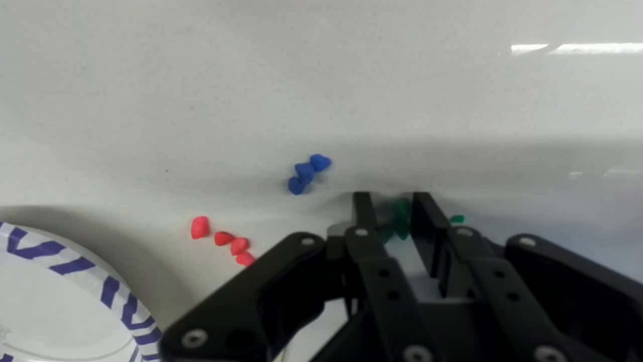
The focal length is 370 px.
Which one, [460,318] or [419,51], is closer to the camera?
[460,318]

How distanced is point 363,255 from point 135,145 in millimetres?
109

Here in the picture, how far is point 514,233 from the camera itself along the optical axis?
18.1 cm

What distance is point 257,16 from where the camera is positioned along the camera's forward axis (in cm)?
13.3

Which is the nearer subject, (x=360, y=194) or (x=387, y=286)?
(x=387, y=286)

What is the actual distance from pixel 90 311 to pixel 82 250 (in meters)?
0.067

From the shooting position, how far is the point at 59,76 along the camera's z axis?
0.142 meters

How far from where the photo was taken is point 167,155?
15.9cm

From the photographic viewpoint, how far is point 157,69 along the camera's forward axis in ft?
0.465

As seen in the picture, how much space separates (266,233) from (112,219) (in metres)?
0.073

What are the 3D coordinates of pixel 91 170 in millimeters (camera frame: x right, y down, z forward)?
(-102, -5, 162)

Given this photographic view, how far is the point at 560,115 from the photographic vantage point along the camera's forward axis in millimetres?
153

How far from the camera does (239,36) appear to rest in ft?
0.448

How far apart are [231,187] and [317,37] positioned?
0.245 feet

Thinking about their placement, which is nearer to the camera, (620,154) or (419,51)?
(419,51)

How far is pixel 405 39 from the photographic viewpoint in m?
0.138

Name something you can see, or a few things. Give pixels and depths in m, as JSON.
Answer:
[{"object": "desk", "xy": [201, 100], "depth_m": 0.148}]

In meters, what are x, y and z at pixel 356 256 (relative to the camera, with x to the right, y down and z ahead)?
(0.010, 0.022, 0.110)
